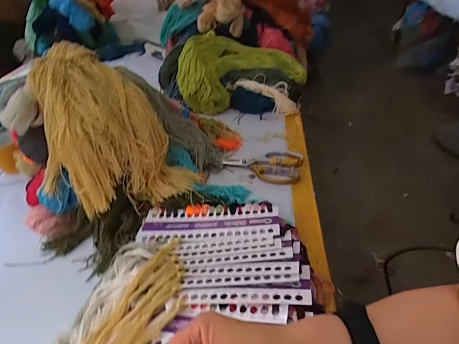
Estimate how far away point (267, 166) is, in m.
0.704
